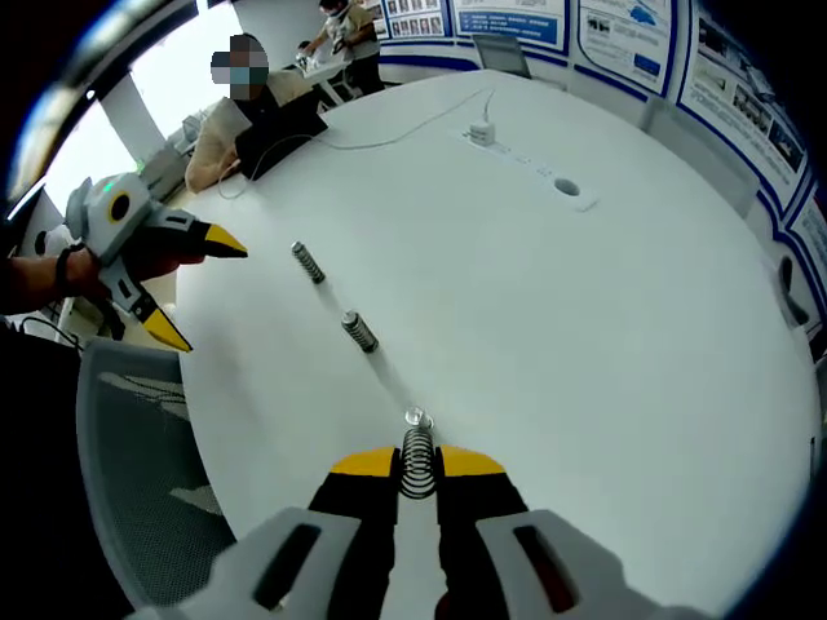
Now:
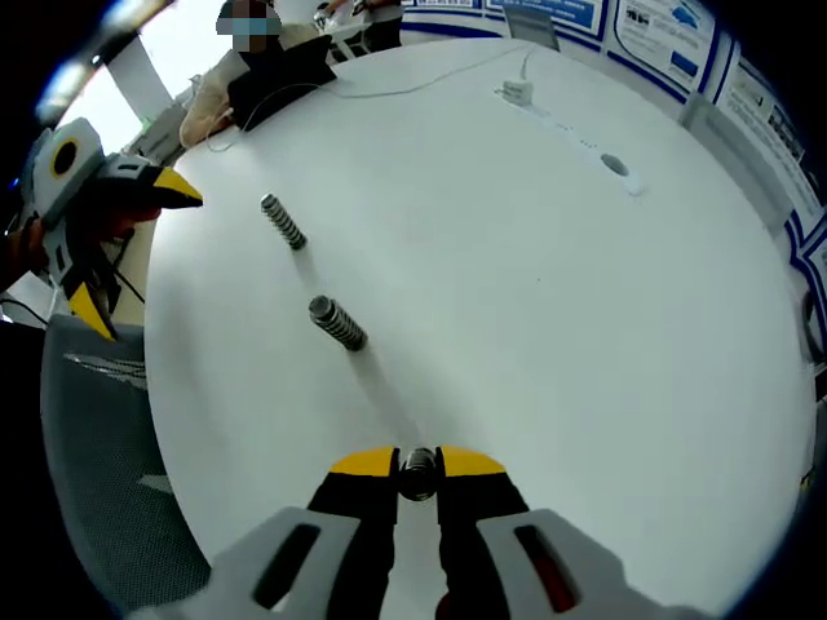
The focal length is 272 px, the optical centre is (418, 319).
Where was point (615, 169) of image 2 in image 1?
[567, 191]
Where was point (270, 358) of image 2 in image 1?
[304, 364]
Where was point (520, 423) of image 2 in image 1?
[492, 392]
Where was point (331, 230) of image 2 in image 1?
[342, 267]
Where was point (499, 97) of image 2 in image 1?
[467, 140]
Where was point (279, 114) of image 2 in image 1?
[281, 163]
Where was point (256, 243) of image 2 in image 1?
[281, 279]
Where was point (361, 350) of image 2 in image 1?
[373, 353]
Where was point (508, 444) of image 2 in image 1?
[485, 408]
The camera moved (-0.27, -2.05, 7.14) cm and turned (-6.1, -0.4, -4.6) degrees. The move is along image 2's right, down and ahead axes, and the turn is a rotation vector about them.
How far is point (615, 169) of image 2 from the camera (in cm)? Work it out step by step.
In image 1: (567, 191)
Lens distortion: too large to triangulate
Estimated depth ~ 22.1 cm
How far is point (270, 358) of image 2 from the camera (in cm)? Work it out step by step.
In image 1: (304, 364)
Lens distortion: too large to triangulate
Estimated depth ~ 17.7 cm
